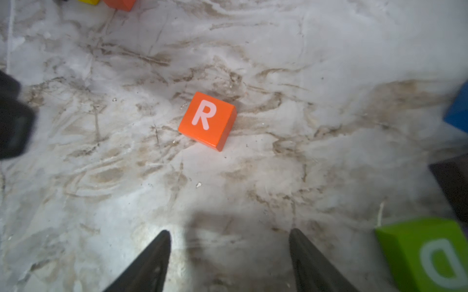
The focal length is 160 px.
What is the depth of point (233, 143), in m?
0.12
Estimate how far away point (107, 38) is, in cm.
16.2
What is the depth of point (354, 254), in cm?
9.3
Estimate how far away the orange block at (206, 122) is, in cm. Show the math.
True span: about 3.0 cm
Edges: (199, 141), (217, 99)
Apparent span = sqrt((217 - 199)^2 + (141 - 99)^2) = 46 px
Distance from the camera = focal length * true span / apparent span = 160 * 3.0 / 46 = 10.4 cm
